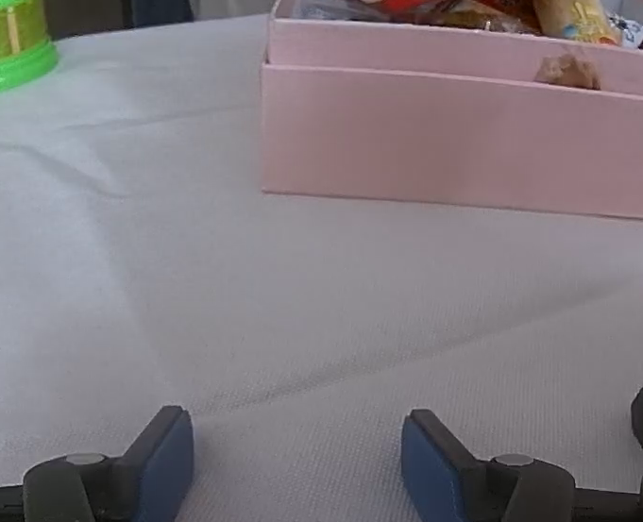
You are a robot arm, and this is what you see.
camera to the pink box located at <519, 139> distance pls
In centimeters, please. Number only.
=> 24.6
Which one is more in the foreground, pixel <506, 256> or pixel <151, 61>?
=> pixel <506, 256>
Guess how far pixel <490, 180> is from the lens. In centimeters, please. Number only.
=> 25.6
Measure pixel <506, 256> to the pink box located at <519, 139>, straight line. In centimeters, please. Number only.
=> 4.4
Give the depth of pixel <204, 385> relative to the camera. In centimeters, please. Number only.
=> 18.3
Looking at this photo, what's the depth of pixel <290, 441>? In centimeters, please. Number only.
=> 16.9
